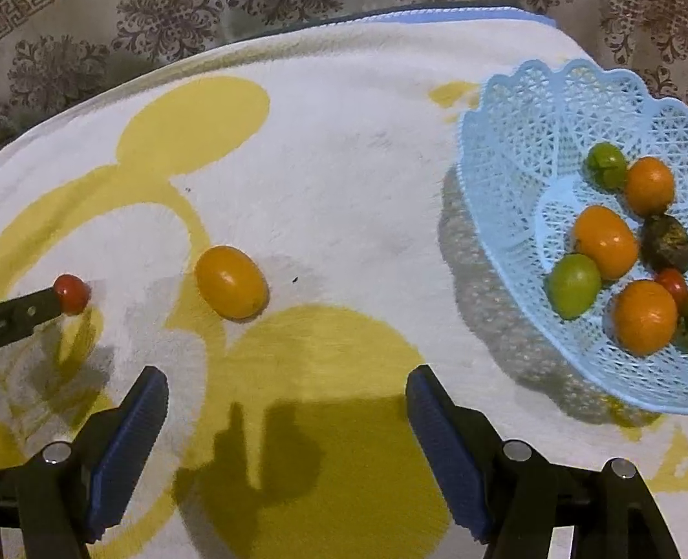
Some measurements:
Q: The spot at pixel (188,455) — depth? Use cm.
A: The spot at pixel (188,455) has a depth from the camera of 19 cm.
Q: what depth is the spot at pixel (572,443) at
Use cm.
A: The camera is separated from the spot at pixel (572,443) by 16 cm.
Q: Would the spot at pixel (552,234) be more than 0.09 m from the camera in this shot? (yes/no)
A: yes
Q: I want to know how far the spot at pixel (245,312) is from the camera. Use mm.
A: Measured from the camera, the spot at pixel (245,312) is 209 mm away.
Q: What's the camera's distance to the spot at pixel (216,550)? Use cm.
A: Along the camera's viewing axis, the spot at pixel (216,550) is 16 cm out.
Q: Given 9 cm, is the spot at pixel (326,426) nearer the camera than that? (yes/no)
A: no
